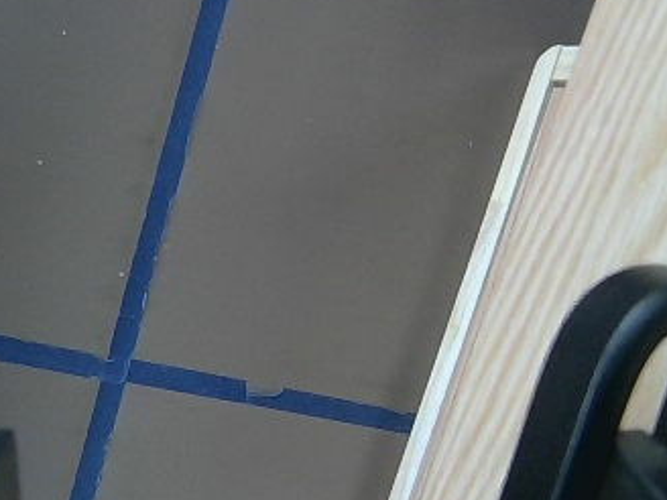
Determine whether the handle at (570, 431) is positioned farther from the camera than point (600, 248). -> Nope
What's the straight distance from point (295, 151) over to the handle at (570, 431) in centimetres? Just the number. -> 24.5
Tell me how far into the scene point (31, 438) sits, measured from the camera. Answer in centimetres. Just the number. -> 35.9
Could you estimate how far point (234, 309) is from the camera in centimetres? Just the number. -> 37.5
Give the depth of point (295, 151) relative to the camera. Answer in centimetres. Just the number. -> 37.0
